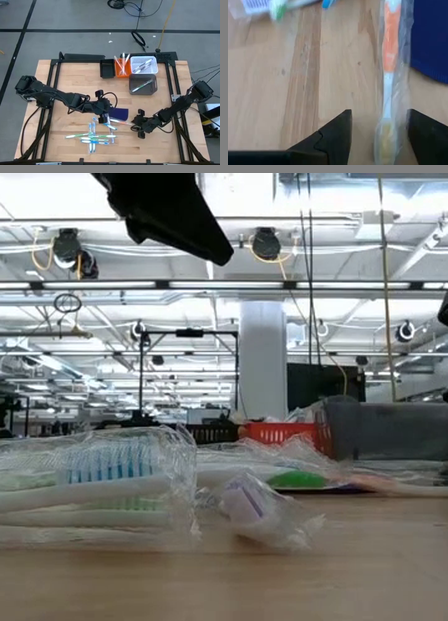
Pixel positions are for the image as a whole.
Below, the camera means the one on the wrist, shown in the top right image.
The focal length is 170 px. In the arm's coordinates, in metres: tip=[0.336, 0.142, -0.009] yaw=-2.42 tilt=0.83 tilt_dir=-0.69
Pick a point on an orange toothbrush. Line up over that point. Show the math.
Orange toothbrush: pixel (391, 75)
Where the gripper would land: (378, 115)
Offset right in the picture ~ 0.010 m
Offset up in the picture ~ 0.027 m
Picture right, in the arm's axes = (cos(yaw), sin(yaw)) = (cos(-2.42), sin(-2.42)) = (-0.751, -0.661)
Picture up, in the arm's axes = (-sin(yaw), cos(yaw)) = (0.661, -0.751)
Move = offset right * picture right + offset up * picture up = 0.010 * (-0.751, -0.661) + 0.027 * (0.661, -0.751) = (0.010, -0.027) m
Target = tip + move = (0.336, 0.142) + (0.010, -0.027) = (0.346, 0.115) m
Distance to move = sqrt(0.010**2 + (-0.027)**2) = 0.029 m
Already lined up (within 0.02 m)? 0.029 >= 0.02, so no
